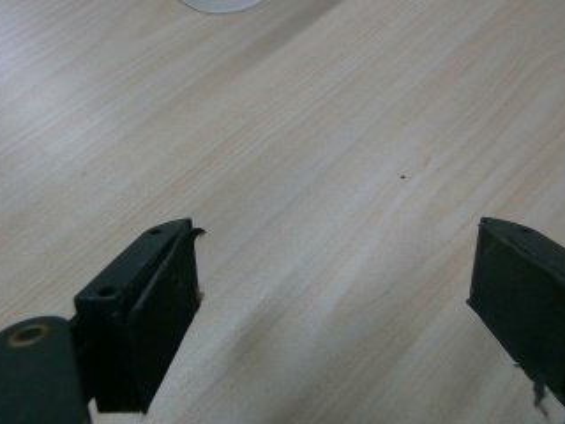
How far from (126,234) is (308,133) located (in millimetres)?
81

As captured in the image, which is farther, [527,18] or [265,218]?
[527,18]

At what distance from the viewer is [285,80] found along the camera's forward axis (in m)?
0.18

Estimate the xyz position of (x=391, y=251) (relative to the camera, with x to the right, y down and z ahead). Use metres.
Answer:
(0.037, 0.014, 0.129)

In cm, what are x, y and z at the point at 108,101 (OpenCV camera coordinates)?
(-8.1, -5.2, 18.2)

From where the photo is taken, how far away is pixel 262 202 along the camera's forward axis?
0.14 m

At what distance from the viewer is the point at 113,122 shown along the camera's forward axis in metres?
0.17

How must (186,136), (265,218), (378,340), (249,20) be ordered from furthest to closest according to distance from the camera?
1. (249,20)
2. (186,136)
3. (265,218)
4. (378,340)

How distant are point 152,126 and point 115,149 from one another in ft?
0.06

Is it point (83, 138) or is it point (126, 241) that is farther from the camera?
point (83, 138)

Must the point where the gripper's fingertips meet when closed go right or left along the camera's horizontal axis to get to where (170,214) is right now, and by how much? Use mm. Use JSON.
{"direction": "left", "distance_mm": 59}

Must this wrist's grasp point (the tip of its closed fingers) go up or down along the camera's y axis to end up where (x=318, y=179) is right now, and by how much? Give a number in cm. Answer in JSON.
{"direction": "up", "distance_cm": 1.9}

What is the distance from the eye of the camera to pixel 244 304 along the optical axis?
0.13 m

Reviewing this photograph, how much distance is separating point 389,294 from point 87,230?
0.11 m

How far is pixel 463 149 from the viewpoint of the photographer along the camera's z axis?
14.6 cm

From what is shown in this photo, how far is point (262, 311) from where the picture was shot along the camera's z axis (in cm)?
12.4

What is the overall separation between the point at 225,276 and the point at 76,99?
0.12 meters

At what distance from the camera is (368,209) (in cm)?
13.8

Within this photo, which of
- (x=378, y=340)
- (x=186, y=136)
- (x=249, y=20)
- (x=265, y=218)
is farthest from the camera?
(x=249, y=20)

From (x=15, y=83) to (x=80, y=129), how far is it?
5.5 cm

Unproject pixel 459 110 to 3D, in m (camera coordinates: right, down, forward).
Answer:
(0.074, -0.043, 0.156)

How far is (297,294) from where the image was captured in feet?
0.41

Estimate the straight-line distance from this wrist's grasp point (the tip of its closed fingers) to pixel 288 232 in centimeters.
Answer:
3.0

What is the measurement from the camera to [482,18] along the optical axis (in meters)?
0.18

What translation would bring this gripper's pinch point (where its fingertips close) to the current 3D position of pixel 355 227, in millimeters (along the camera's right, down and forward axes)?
(9, -1, 24)

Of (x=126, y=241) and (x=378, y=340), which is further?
(x=126, y=241)

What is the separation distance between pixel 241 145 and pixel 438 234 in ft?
0.28
